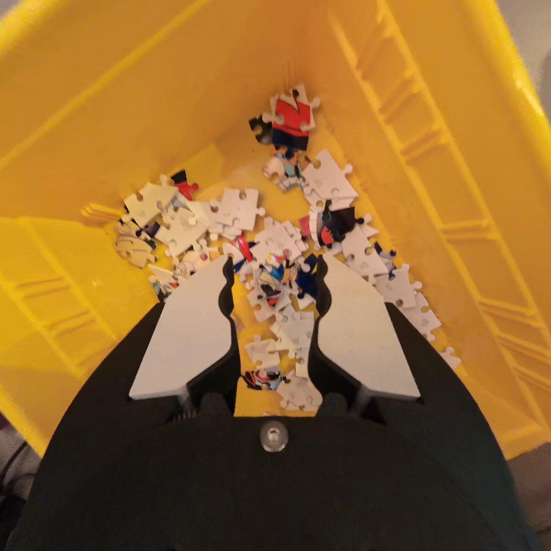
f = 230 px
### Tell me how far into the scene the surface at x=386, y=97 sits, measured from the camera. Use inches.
The camera is 4.3 inches from the surface at x=386, y=97.

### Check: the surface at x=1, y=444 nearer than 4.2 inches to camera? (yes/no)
No.

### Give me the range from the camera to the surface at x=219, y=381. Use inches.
It's 2.7 inches away.

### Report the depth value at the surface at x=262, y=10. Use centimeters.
10.4 centimeters or so.

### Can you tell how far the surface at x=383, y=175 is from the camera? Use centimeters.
Roughly 14.0 centimeters.

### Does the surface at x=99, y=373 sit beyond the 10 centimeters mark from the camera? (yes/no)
No.

